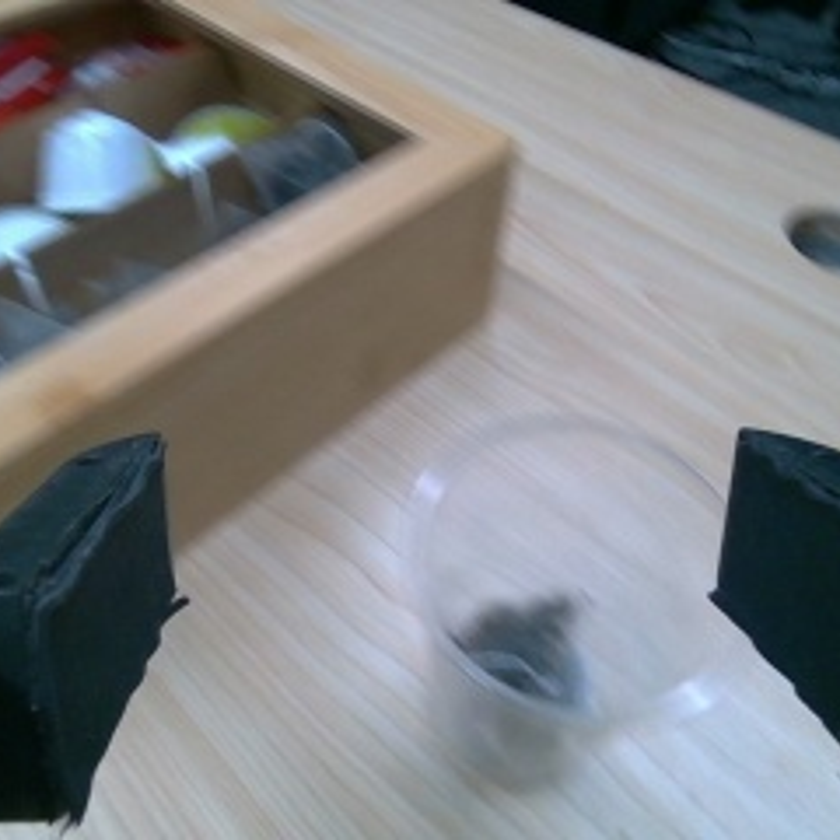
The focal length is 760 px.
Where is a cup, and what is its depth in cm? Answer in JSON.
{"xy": [99, 159], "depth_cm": 27.7}
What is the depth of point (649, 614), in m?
0.225
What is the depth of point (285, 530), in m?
0.263
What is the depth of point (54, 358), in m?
0.194
